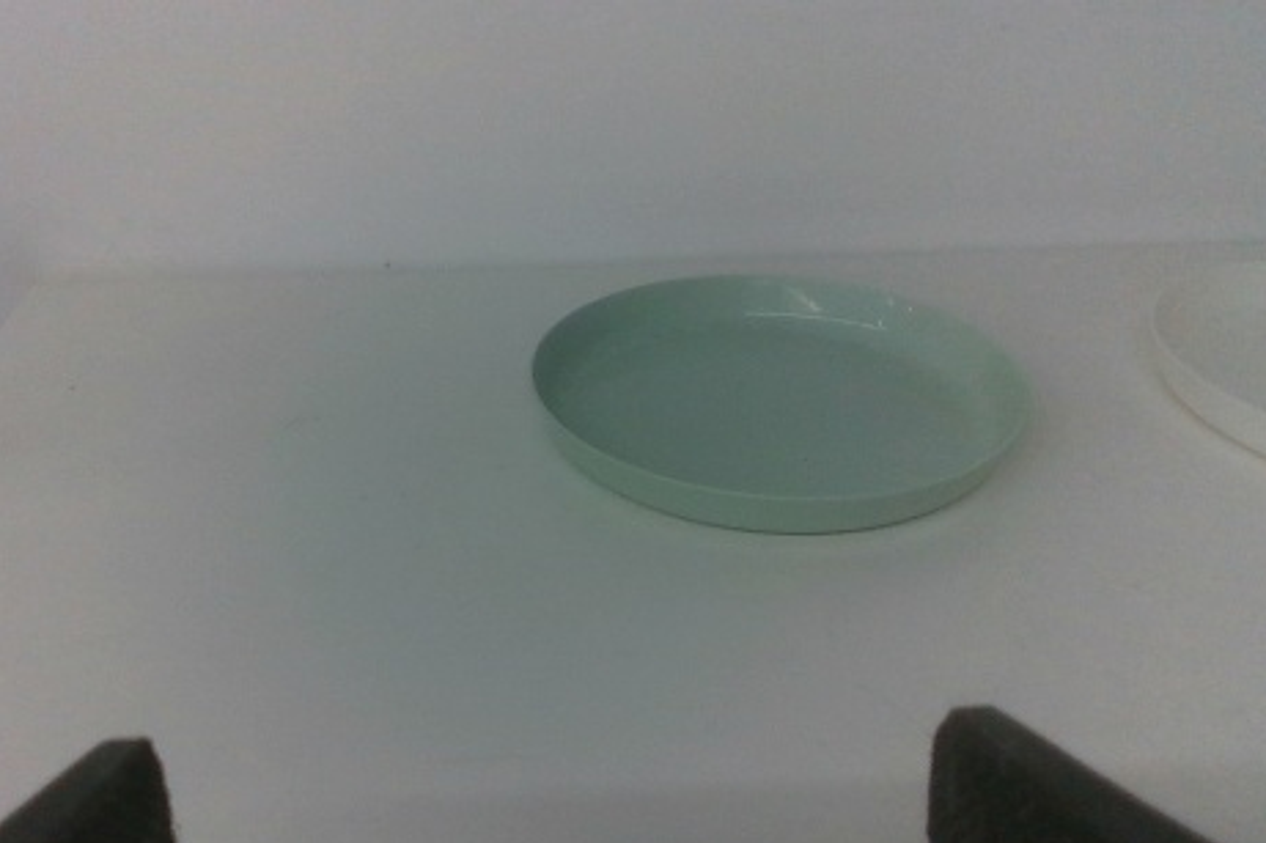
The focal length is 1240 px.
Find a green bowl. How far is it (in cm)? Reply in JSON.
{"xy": [775, 402], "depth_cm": 50.1}
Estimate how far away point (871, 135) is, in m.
0.608
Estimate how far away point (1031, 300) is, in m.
0.595
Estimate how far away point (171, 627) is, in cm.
38.5
